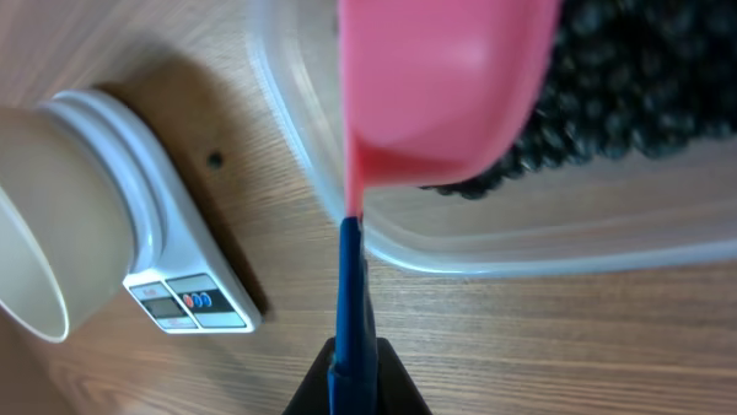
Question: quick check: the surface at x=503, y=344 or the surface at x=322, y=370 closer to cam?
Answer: The surface at x=322, y=370

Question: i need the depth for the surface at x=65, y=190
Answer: 22.4 centimetres

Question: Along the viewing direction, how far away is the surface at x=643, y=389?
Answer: 19.1 centimetres

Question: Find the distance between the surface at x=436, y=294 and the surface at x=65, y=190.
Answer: 22.1 centimetres

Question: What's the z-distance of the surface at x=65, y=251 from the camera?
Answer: 21.6 centimetres

